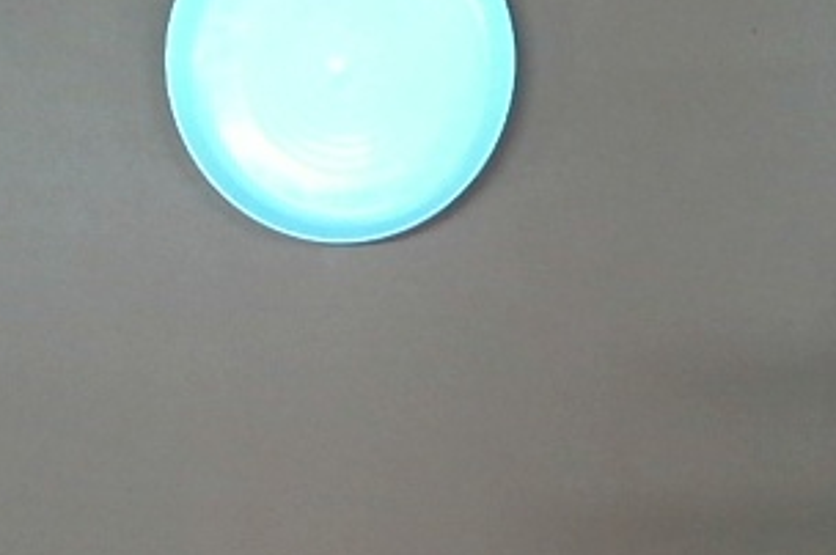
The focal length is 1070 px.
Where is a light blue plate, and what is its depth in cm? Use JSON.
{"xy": [339, 39], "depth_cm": 56.6}
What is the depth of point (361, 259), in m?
0.591
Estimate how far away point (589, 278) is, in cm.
58.8
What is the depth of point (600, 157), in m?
0.577
